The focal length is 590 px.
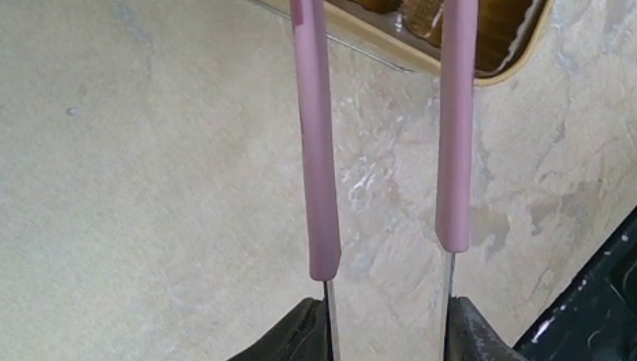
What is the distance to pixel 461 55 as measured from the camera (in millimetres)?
116

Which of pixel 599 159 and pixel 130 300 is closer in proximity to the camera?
pixel 130 300

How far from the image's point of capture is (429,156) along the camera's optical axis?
0.827 feet

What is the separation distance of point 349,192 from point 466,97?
0.13 meters

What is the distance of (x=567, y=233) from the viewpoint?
28.5cm

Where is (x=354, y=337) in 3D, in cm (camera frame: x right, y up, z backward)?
(1.7, -7.1, -26.5)

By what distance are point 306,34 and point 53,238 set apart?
0.471 feet

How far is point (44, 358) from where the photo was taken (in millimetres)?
229

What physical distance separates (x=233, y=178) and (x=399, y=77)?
0.08m

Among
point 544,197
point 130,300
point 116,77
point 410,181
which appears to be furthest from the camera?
point 544,197

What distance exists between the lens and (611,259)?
29.5 cm

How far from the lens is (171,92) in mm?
218

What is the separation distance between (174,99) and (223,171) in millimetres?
31

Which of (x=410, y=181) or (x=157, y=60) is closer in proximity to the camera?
(x=157, y=60)

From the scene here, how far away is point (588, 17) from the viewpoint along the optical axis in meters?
0.26

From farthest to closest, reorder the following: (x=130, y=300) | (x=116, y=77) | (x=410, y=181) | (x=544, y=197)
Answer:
(x=544, y=197) > (x=410, y=181) > (x=130, y=300) > (x=116, y=77)

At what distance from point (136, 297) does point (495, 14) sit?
6.60 inches

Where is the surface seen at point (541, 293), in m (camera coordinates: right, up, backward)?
(0.117, -0.059, -0.291)

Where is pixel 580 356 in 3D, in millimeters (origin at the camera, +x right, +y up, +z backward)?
(146, -98, -304)

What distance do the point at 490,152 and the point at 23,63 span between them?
0.589 ft

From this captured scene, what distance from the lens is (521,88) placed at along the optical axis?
256mm

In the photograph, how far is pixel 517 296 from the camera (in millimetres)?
286

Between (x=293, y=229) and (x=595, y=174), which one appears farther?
(x=595, y=174)
